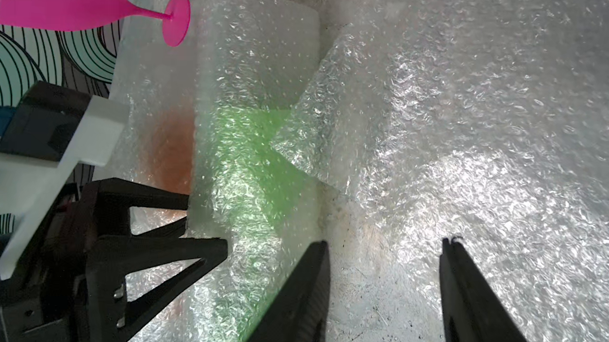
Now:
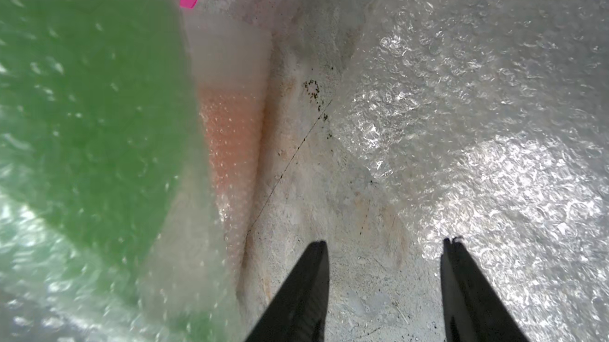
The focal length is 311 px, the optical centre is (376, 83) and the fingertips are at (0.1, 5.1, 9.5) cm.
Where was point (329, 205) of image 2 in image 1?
[314, 221]
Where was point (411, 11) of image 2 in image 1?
[380, 45]
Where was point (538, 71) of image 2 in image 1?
[484, 95]
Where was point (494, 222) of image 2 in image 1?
[456, 225]
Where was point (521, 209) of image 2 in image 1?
[476, 212]
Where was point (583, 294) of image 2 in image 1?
[527, 281]
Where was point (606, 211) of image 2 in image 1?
[539, 208]
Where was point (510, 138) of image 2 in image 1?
[464, 152]
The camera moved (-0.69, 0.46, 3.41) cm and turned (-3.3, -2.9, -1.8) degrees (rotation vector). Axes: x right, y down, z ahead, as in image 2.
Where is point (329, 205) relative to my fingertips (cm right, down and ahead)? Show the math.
Match in image 1: (314, 221)
Lens distortion: small
Without the rotation = (314, 221) rotated by (3.3, 2.9, 1.8) degrees = (328, 197)
Disparity in y = 197 - 205 = -8 px, too small to triangulate
Depth ≈ 25.3 cm
Right of the camera ≈ -3.9 cm
Down from the camera ≈ 9.2 cm
From the fingertips = (right, down, depth) - fingertips = (-3.9, 9.2, 25.3) - (0.1, 5.1, 9.5) = (-4.0, 4.1, 15.8) cm
Is that point where the fingertips would close? no
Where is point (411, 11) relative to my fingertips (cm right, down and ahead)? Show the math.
Match in image 1: (380, 45)
Lens distortion: small, but non-square pixels can throw off triangulation
Depth ≈ 22.3 cm
Right of the camera ≈ 2.5 cm
Down from the camera ≈ -4.8 cm
From the fingertips = (right, down, depth) - fingertips = (2.5, -4.8, 22.3) - (0.1, 5.1, 9.5) = (2.4, -9.9, 12.8) cm
Is that point where the fingertips would close? no
